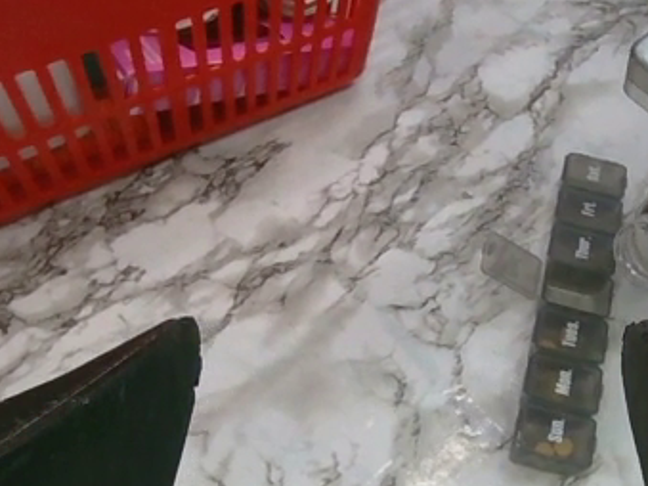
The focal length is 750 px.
How far is the spot at 199,463 from the spot at 603,377? In cm, please.
=> 20.7 cm
How far is the spot at 410,316 from the spot at 278,467? In cm, please.
=> 10.8 cm
How far is the spot at 199,278 from the spot at 207,286? In cm, please.
=> 0.7 cm
